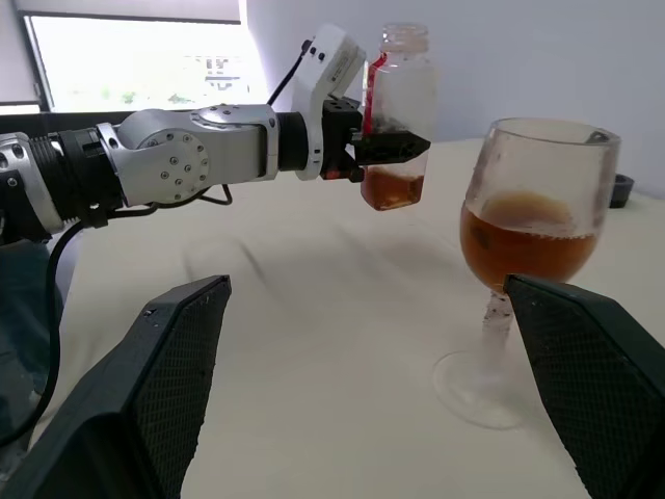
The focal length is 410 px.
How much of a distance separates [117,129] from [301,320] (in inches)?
7.53

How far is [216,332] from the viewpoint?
91mm

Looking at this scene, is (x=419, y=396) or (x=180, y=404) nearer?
(x=180, y=404)

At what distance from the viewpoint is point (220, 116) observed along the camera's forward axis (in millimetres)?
300

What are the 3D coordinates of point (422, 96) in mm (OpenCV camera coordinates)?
(74, -120, 321)

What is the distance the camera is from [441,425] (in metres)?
0.235

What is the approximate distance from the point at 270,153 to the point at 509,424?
0.805 feet

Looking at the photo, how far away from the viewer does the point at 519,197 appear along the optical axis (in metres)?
0.189

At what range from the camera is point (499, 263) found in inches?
8.03

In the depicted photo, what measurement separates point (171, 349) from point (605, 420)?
7.3 cm

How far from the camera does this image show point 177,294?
8.3cm

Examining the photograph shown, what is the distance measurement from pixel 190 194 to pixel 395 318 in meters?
0.182

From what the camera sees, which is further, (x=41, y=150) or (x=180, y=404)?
(x=41, y=150)

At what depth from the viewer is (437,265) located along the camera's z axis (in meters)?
0.388

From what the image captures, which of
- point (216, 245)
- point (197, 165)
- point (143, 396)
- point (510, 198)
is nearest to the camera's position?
point (143, 396)

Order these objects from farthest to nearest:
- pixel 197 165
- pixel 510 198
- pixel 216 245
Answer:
pixel 216 245, pixel 197 165, pixel 510 198

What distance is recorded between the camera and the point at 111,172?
26.8cm

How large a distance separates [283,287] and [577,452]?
0.293 meters

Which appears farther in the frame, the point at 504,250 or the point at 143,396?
the point at 504,250

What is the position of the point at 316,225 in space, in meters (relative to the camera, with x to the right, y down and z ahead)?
(-0.013, -0.027, 0.466)

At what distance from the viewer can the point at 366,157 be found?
1.108ft

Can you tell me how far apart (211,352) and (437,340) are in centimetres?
24.1

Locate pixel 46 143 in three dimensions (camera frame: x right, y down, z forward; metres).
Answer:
(-0.180, -0.067, 0.260)
